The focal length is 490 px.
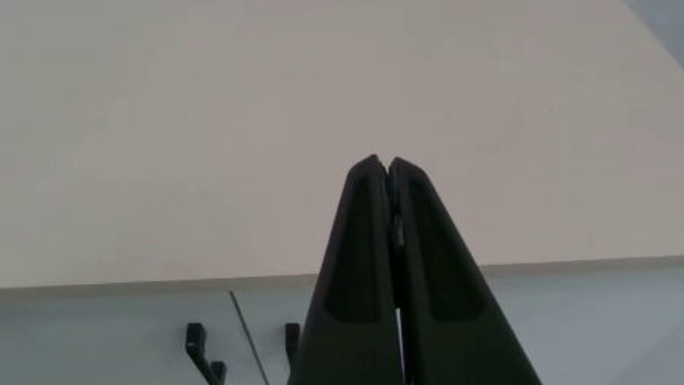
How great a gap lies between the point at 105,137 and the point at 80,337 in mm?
166

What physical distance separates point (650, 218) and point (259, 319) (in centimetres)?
30.9

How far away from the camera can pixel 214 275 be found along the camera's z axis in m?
0.33

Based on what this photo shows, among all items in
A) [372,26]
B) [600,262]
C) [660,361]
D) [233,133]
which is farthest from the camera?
[660,361]

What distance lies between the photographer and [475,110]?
43.5cm

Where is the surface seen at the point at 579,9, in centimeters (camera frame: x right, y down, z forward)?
(26.6, -20.5, 54.1)

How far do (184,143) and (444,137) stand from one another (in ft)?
0.72

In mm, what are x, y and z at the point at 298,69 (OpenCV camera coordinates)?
(-42, -119, 476)

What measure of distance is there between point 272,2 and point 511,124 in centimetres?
30.8

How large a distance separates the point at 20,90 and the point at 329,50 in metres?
0.29

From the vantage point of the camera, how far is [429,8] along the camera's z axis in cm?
54.6

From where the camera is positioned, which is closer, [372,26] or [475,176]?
[475,176]

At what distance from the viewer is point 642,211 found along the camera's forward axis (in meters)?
0.36

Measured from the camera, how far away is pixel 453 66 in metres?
0.48

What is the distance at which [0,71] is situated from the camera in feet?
1.58

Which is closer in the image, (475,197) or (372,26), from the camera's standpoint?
(475,197)

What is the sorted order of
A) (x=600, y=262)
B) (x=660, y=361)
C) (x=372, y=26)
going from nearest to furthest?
(x=600, y=262), (x=372, y=26), (x=660, y=361)

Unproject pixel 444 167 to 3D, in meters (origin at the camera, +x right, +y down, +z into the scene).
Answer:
(0.082, -0.020, 0.393)

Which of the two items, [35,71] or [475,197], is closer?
[475,197]

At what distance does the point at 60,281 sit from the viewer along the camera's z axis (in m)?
0.33

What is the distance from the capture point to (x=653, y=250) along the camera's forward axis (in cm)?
34.2

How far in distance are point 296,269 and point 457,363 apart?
27.6 centimetres

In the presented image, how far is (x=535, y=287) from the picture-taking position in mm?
368
